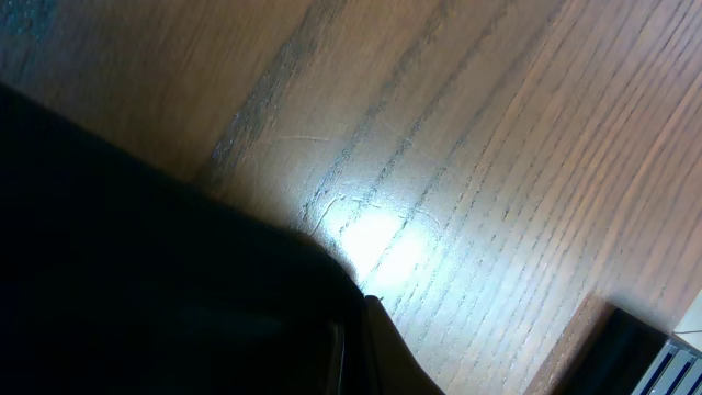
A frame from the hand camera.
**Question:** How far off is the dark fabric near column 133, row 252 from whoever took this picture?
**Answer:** 77 mm

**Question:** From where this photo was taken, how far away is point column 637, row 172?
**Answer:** 131 mm

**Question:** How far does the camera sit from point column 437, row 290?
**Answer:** 111 mm

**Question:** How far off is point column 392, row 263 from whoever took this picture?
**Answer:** 102 mm

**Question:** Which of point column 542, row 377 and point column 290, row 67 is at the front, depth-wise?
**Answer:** Point column 290, row 67

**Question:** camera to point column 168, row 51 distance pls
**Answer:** 68 mm

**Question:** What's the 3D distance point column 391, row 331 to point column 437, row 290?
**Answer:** 41 mm

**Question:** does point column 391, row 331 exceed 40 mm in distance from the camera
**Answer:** Yes

